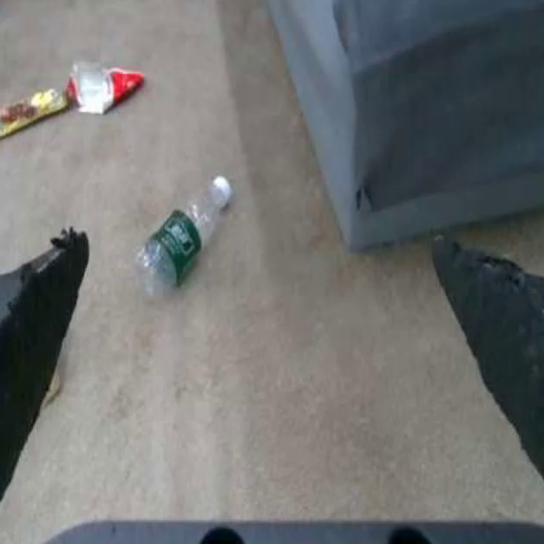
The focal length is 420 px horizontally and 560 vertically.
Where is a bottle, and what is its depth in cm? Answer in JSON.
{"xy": [180, 239], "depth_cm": 57.6}
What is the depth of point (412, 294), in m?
0.53
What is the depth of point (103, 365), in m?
0.56
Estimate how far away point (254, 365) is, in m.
0.52
